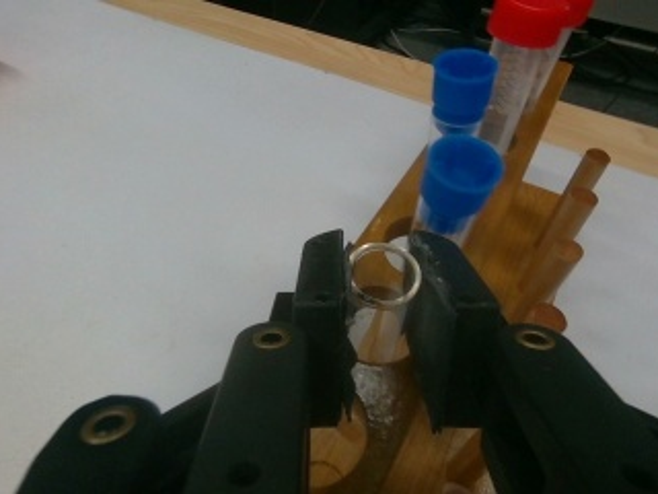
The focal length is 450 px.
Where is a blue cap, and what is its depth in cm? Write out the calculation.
Pixel: (465, 66)
Edge pixels: (461, 124), (466, 48)
Size in the image = sqrt((466 - 461)^2 + (124 - 48)^2) = 76 px
True size ≈ 2.0 cm
Depth = focal length * true size / size in the image = 450 * 2.0 / 76 = 11.8 cm
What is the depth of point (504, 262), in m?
0.214
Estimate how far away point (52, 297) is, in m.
0.218
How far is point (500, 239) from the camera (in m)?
0.224
